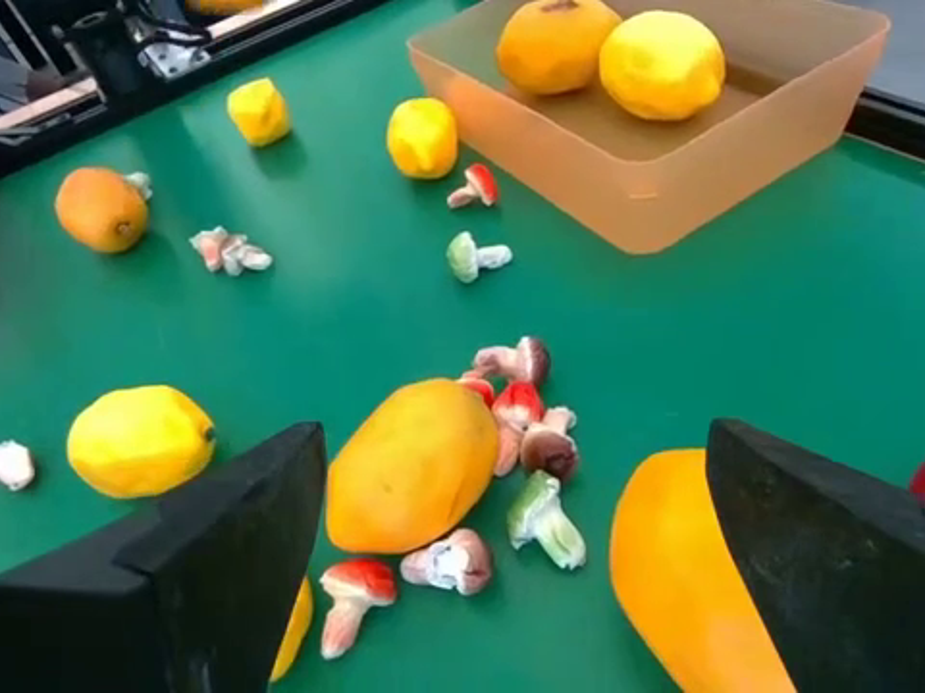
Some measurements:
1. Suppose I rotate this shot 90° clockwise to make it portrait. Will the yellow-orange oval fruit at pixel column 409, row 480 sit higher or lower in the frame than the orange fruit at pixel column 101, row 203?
lower
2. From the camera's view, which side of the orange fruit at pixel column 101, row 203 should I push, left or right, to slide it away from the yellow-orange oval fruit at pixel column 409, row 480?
right
